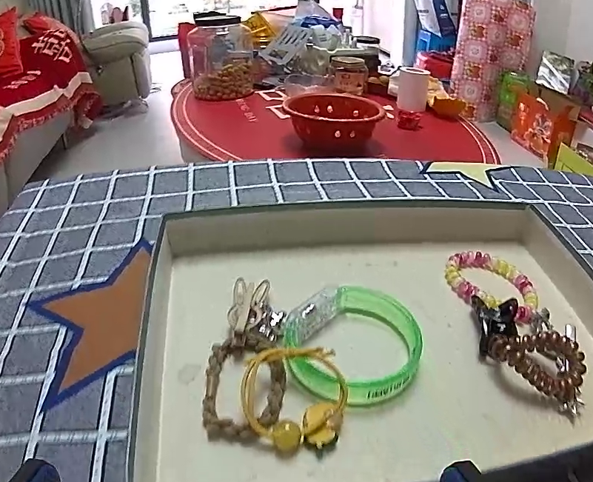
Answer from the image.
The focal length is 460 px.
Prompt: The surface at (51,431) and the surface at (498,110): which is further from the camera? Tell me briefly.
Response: The surface at (498,110), I'd say.

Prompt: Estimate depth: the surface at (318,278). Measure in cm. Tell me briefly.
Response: Maybe 30.2 centimeters.

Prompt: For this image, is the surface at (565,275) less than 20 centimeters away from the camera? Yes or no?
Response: No.

